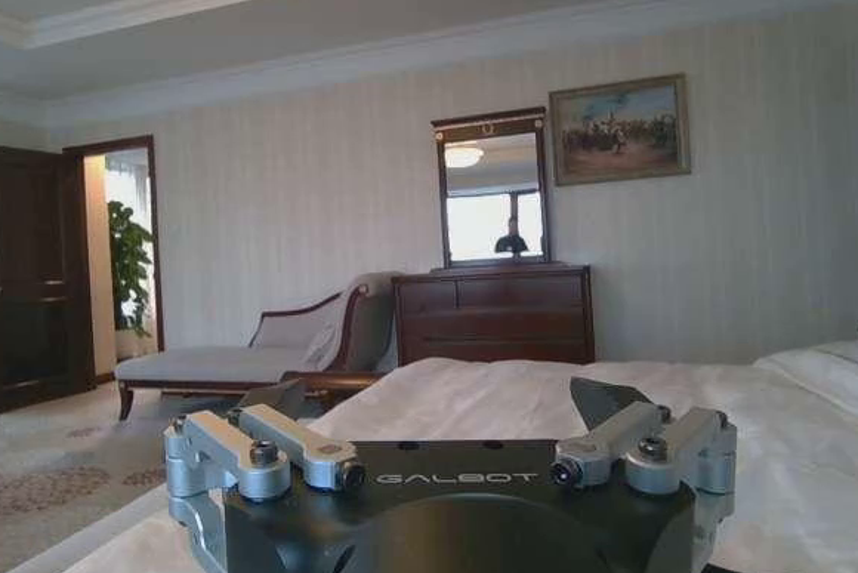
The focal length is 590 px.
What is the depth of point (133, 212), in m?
4.860
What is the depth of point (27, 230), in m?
4.379
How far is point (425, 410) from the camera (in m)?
1.362
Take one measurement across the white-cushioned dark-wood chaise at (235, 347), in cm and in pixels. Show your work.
True size ≈ 185.3 cm
Edges: (115, 372), (391, 317)
Size in pixels = √((391 − 115)² + (372 − 317)²) = 281 px
